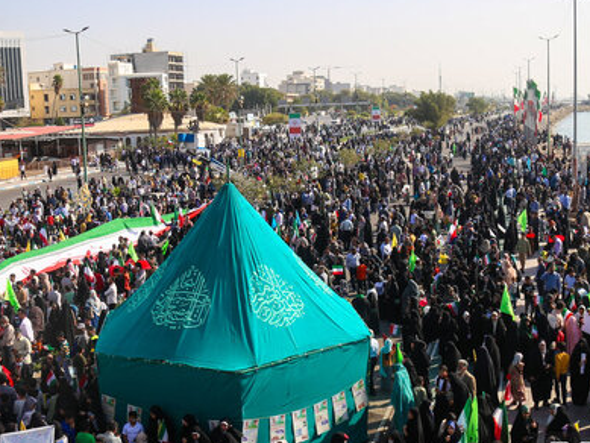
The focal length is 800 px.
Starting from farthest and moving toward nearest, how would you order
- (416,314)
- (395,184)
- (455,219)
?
1. (395,184)
2. (455,219)
3. (416,314)

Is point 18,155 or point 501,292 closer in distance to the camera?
point 501,292

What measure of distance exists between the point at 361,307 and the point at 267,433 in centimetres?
572

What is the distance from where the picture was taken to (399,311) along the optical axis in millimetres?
16638

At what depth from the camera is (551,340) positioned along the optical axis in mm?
13322

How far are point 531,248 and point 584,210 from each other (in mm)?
4574

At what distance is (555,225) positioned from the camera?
22756 millimetres

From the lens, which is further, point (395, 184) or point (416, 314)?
point (395, 184)

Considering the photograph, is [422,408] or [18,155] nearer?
[422,408]

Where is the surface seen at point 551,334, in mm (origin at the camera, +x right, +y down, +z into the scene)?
(4341, 1913, 13407)

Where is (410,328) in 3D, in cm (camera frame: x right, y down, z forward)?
(213, 197, 1464)

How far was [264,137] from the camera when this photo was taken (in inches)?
2527

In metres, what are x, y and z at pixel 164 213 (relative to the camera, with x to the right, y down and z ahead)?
(-4.82, -0.31, 29.52)

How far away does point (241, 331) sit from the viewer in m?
11.0

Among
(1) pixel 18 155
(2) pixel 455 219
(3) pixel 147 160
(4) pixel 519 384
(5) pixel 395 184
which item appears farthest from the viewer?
(1) pixel 18 155

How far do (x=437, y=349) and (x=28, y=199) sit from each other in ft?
63.5

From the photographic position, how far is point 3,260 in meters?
20.8

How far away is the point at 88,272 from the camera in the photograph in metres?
18.9

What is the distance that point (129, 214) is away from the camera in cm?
2757

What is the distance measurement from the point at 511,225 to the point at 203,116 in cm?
5641

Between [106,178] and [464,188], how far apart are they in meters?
23.4

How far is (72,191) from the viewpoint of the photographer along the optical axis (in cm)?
4000

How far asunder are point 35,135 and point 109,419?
44.8 metres
